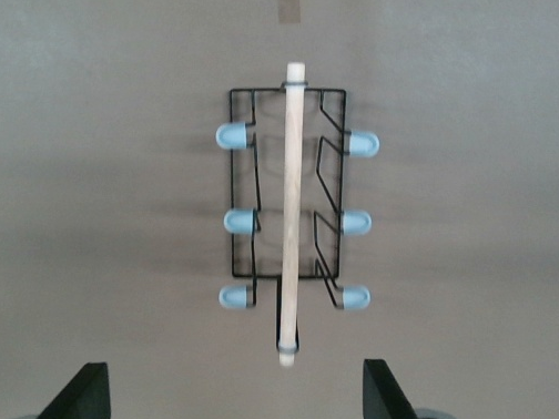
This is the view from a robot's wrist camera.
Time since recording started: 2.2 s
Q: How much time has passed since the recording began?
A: 2.2 seconds have passed since the recording began.
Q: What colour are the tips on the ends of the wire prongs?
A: Light blue.
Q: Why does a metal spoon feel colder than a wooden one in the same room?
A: Metal conducts heat away from your hand faster than wood does.
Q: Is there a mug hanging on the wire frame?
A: No, nothing is hanging on it.
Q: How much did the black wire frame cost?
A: Can't tell from the photo.
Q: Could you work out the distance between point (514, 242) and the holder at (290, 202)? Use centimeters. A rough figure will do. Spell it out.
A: Thirty-three centimetres.
